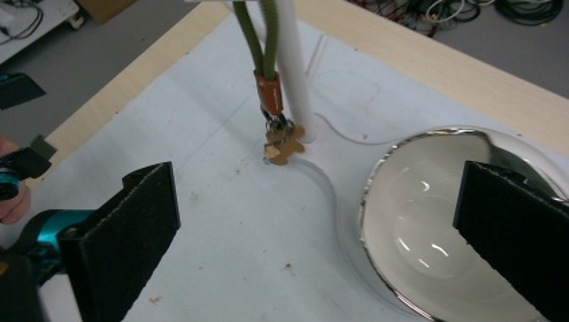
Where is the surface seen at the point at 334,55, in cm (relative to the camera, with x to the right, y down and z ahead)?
(6.3, -13.1, 36.5)

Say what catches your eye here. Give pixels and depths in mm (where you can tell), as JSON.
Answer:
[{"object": "white bowl", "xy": [443, 222], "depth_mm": 255}, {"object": "keychain", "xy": [273, 114]}]

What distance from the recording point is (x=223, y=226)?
0.302 m

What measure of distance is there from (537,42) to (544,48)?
0.035 meters

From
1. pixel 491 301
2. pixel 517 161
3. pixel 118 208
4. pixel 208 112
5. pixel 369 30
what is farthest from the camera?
pixel 369 30

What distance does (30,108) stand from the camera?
51.90 inches

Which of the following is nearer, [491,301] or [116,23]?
[491,301]

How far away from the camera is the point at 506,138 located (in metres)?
0.174

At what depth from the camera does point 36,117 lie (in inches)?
50.67

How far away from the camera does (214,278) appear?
283 mm

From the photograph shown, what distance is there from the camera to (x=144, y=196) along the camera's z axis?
0.074 meters

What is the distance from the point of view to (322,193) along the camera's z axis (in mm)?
298

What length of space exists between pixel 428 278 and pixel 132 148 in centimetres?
35.1

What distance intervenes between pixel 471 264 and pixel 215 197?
246 millimetres

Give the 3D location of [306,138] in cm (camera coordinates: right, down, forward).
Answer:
(2.2, -2.2, 29.8)

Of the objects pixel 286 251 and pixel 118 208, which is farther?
pixel 286 251

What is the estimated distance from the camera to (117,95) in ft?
1.393

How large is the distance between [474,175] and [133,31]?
1660mm
